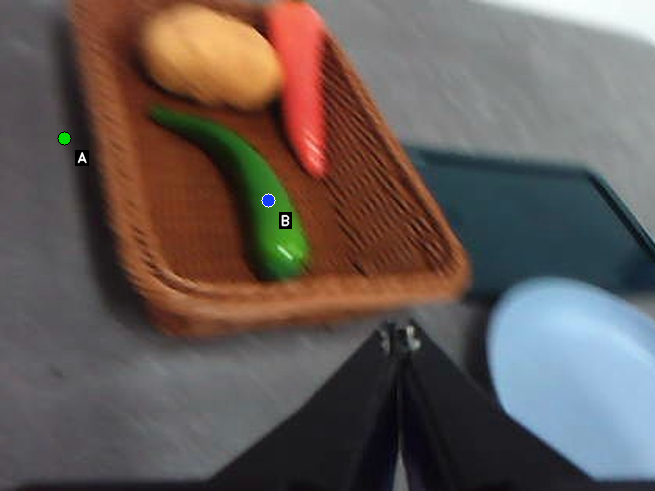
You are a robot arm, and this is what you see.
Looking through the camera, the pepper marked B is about 16 in away.
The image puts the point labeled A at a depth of 18 in.
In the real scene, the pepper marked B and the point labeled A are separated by 5 in, point to point.
